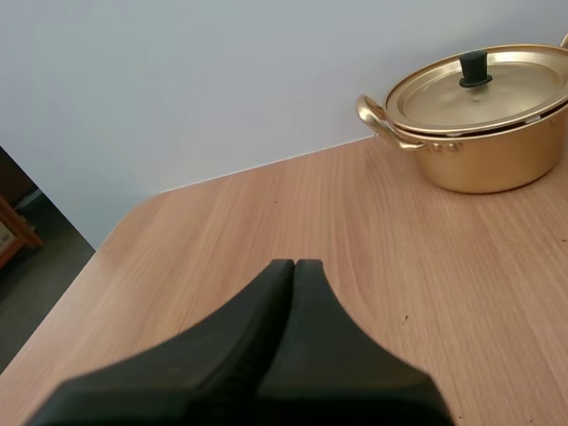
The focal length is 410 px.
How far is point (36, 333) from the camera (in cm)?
37.1
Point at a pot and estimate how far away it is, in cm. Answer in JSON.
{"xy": [490, 141], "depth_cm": 30.1}
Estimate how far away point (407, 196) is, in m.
0.38
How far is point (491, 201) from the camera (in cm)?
33.5
